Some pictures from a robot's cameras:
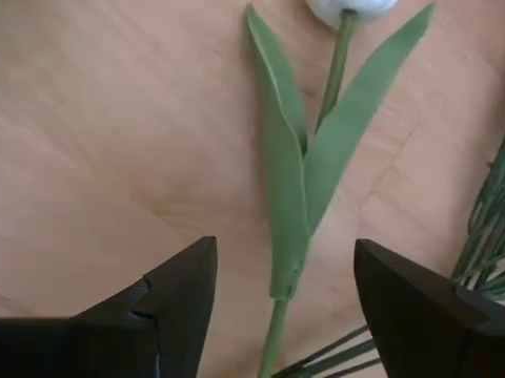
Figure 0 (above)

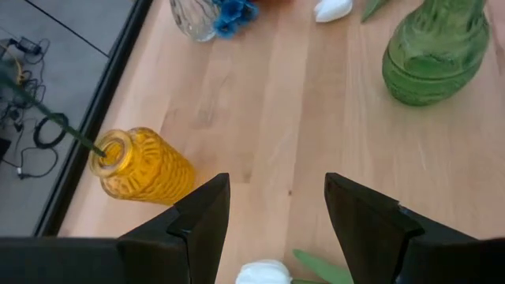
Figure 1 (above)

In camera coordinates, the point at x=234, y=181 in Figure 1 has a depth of 0.286 meters.
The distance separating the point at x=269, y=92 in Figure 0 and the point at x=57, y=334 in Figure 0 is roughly 0.100 meters.
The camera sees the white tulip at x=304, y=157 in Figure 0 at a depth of 0.109 meters.
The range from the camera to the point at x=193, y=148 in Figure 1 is 0.320 meters.
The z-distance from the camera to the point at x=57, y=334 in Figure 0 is 0.034 meters.
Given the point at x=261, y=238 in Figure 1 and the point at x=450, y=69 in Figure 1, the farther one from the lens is the point at x=261, y=238 in Figure 1.
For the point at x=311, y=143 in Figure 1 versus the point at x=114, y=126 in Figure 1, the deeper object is the point at x=114, y=126 in Figure 1.
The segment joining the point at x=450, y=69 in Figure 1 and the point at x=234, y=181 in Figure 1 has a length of 0.221 meters.
